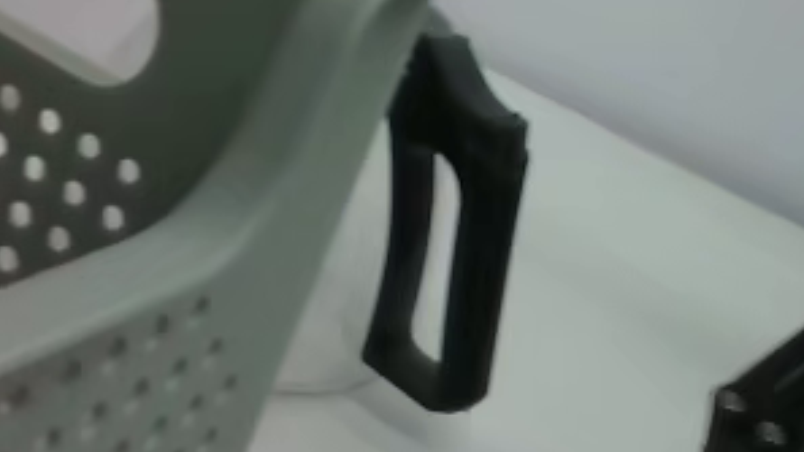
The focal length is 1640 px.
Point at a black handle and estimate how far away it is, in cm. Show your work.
Location: (448, 112)
Edge pixels: (428, 408), (469, 45)
Span in the image = √((469 - 428)² + (408 - 45)²) = 365 px
Actual span ≈ 10.8 cm
Distance from the camera = focal length × actual span / span in the image = 1640 × 10.8 / 365 = 48.5 cm
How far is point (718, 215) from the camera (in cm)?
82.9
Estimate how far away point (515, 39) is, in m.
0.899
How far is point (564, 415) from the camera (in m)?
0.568
